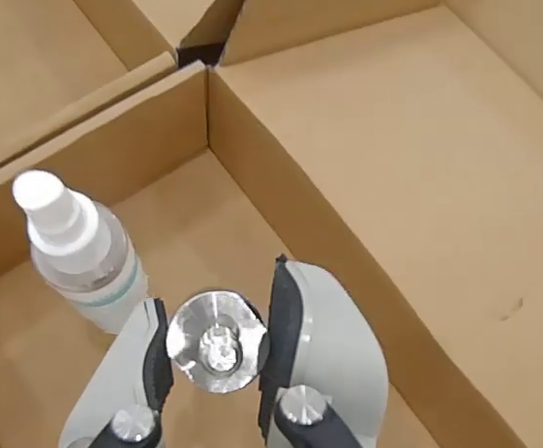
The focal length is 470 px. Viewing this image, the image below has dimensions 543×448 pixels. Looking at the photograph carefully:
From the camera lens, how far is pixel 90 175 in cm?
25.9

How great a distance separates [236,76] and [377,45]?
4.05 inches

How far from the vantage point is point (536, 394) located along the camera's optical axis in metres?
0.204

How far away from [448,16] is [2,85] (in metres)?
0.315

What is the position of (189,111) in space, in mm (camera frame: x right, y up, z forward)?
(-50, 64, 276)

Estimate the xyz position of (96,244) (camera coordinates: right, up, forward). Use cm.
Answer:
(-6.6, -0.7, 16.6)

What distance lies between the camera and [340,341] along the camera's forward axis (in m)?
0.101

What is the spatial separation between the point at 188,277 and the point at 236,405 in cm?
8.2

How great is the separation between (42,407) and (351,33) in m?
0.290

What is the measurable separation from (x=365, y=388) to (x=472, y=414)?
14.4 cm

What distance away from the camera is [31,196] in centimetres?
14.0

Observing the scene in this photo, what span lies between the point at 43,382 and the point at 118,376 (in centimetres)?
18.5

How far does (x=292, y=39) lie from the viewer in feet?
0.921

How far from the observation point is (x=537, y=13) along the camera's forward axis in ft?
1.105

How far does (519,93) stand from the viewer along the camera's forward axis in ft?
1.078

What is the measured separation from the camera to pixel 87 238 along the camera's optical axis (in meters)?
0.162

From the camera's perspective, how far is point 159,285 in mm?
273

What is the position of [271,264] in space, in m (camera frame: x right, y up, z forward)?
(-0.003, -0.025, 0.285)
